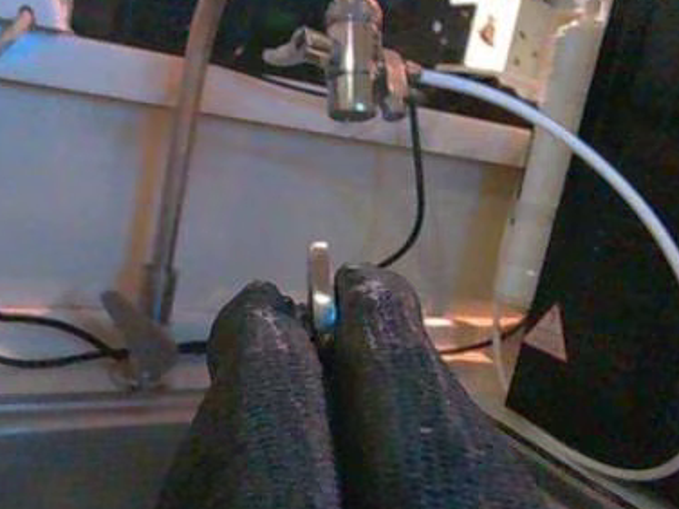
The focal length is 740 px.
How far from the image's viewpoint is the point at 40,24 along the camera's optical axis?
42.0 cm

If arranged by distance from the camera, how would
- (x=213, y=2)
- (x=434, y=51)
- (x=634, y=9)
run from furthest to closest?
(x=434, y=51) → (x=634, y=9) → (x=213, y=2)

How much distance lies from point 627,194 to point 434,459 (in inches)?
14.66

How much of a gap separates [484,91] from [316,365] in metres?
0.339

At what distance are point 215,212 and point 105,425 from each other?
0.607 feet

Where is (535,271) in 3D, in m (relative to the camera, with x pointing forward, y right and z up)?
(0.616, 0.158, -0.016)

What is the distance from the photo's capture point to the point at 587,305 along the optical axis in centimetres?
56.7

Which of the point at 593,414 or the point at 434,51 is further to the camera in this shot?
the point at 434,51

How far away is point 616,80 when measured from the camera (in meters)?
0.552

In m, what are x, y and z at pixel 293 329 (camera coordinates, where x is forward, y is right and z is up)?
(0.083, -0.005, -0.009)

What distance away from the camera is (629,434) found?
535 millimetres

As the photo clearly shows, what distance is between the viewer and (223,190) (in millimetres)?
555

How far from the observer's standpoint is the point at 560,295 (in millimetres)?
588

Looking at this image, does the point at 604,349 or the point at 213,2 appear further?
the point at 604,349

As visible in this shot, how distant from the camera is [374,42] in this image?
1.103 feet

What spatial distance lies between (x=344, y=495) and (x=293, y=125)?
0.496m

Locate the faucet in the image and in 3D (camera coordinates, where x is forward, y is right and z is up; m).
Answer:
(353, 64), at (0.331, 0.005, 0.085)

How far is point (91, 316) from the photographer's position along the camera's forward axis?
0.516 m

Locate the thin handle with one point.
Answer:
(316, 278)
